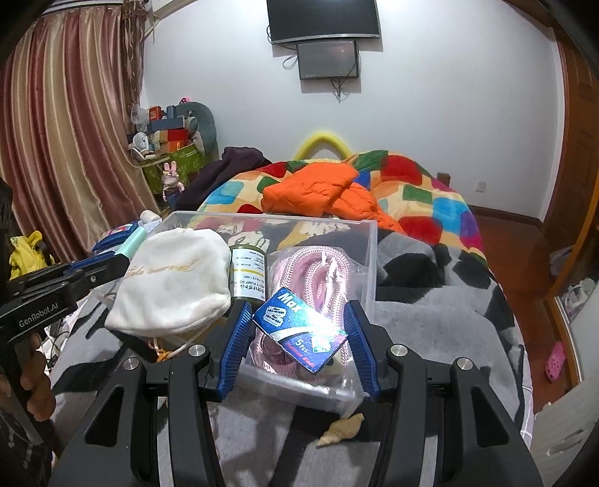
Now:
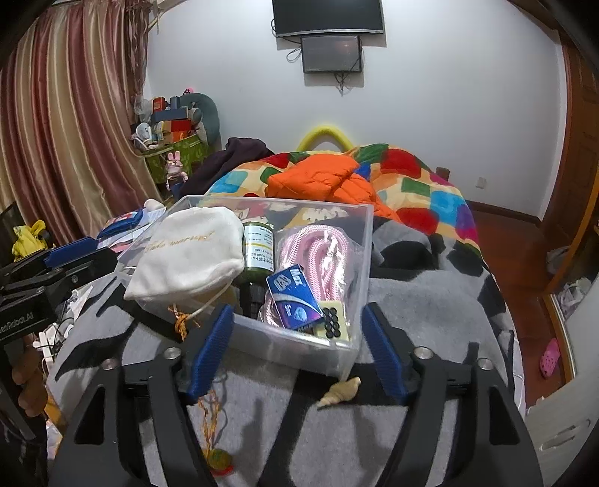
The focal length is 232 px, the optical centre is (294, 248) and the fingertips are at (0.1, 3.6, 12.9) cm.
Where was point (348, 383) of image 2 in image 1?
[350, 420]
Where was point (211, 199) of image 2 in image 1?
[202, 214]
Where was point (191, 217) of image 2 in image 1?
[173, 241]
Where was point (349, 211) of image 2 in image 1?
[350, 225]
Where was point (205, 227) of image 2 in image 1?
[186, 255]
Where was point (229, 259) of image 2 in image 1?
[213, 294]
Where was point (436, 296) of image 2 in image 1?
[444, 316]
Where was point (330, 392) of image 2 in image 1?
[330, 431]
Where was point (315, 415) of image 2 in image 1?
[314, 453]
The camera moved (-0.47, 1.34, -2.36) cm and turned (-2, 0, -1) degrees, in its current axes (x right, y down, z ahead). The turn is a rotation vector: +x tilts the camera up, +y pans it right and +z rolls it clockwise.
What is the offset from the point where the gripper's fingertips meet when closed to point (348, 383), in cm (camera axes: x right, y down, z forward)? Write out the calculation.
Same point in image 1: (350, 420)
Lens distortion: too large to triangulate
Depth by eye ≈ 16.0 cm
Right of the camera ≈ 4.3 cm
Down from the camera ≈ 10.8 cm
From the fingertips = (right, down, depth) − fingertips = (4.3, 10.8, 16.0) − (0.1, 3.6, 12.9) = (4.2, 7.2, 3.1) cm
Between the fingers? no
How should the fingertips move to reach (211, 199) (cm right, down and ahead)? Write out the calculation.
Same point in image 1: (202, 214)
Lens distortion: small
Corrected for the turn = (202, 214) rotated by (2, 0, 1) degrees = (202, 204)
Shift in x = 202 − 211 = -9 px, too small to triangulate
Depth by eye ≈ 29.3 cm
Right of the camera ≈ -11.2 cm
Down from the camera ≈ -6.6 cm
From the fingertips = (right, down, depth) − fingertips = (-11.2, -6.6, 29.3) − (0.1, 3.6, 12.9) = (-11.3, -10.2, 16.4) cm
Between the fingers? no
